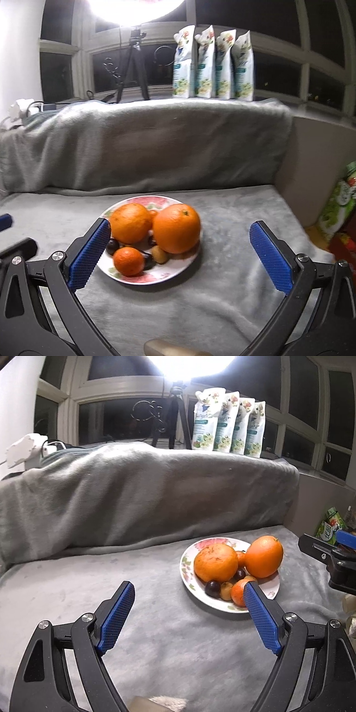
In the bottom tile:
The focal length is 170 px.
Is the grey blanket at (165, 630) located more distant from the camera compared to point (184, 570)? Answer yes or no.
No
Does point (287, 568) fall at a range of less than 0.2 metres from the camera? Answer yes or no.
No
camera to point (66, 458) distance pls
0.234 metres
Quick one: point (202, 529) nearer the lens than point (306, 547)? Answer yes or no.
No
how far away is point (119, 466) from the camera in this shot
0.271 metres
